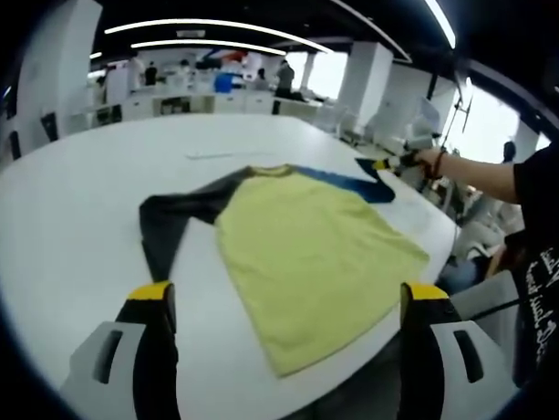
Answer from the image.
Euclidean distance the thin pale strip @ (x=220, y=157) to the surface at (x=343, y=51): 566.1 cm
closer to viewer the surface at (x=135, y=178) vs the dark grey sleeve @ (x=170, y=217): the dark grey sleeve @ (x=170, y=217)
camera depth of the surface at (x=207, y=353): 15.8 cm
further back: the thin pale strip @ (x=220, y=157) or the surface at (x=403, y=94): the surface at (x=403, y=94)
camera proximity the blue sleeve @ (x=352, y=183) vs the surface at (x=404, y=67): the blue sleeve @ (x=352, y=183)
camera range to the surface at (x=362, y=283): 26.9 cm
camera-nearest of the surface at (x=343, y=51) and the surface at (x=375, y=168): the surface at (x=375, y=168)
